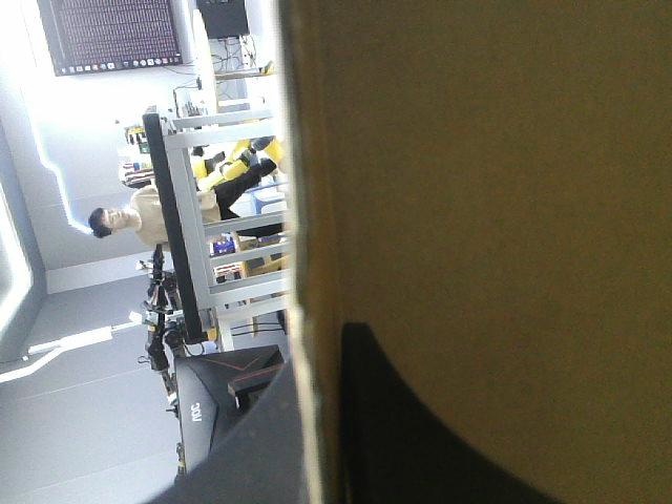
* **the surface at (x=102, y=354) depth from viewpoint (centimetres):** 370
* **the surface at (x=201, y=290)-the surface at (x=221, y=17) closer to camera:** surface at (x=201, y=290)
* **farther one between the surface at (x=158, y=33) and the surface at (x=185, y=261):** surface at (x=158, y=33)
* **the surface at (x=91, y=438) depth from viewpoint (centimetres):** 309
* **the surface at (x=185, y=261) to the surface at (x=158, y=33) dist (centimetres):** 377
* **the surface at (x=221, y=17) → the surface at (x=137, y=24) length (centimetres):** 98
